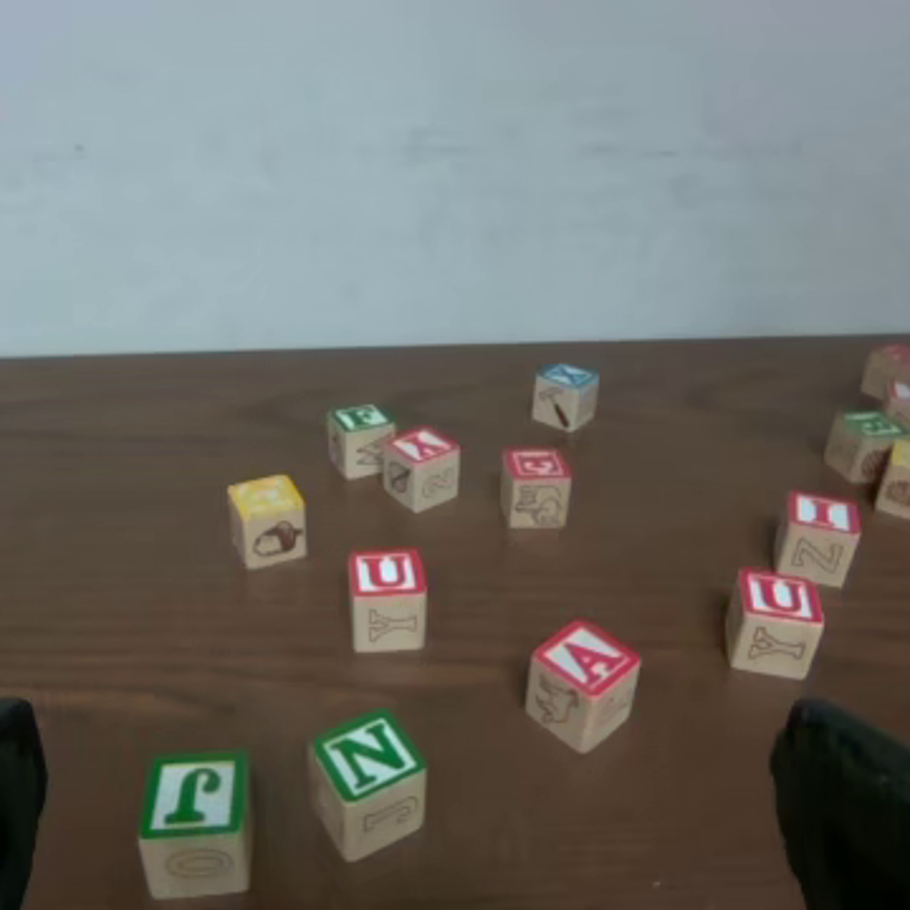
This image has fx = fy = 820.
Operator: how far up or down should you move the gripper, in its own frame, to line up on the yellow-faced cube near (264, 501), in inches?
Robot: 4.7 inches down
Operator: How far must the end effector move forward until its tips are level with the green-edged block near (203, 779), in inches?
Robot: roughly 4.5 inches
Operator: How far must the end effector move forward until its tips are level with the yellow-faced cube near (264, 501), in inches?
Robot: roughly 10.7 inches
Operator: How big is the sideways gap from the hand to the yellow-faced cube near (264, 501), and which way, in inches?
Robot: 2.6 inches left
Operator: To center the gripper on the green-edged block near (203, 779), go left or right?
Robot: left
